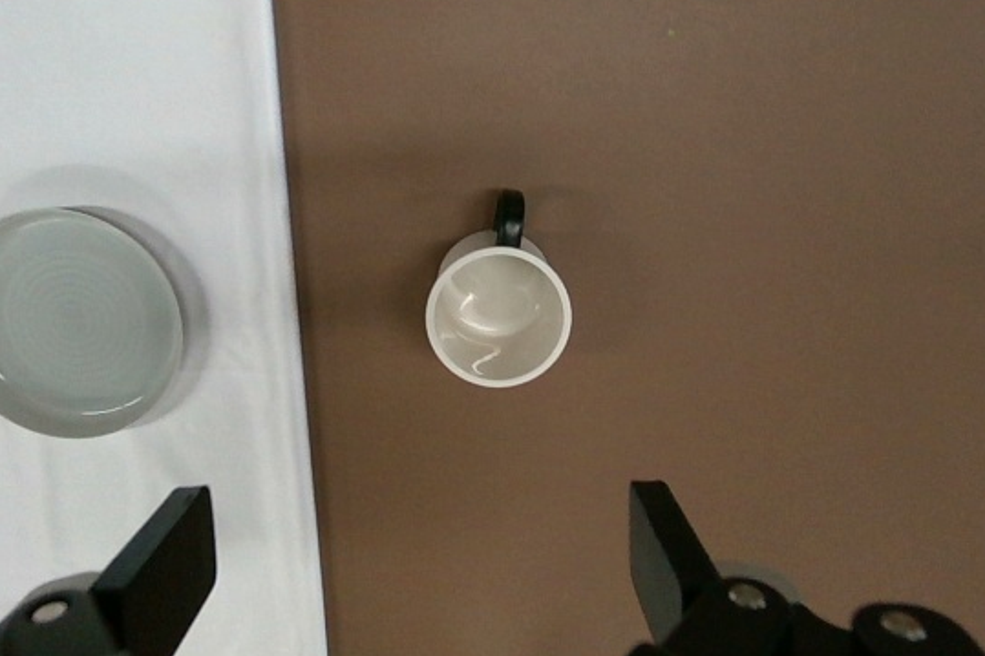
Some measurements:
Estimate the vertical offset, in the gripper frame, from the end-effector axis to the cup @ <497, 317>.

Move 4.5cm down.

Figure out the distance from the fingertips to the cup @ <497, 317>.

38.3cm away.

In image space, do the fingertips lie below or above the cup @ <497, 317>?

The fingertips appear below the cup @ <497, 317> in the picture.

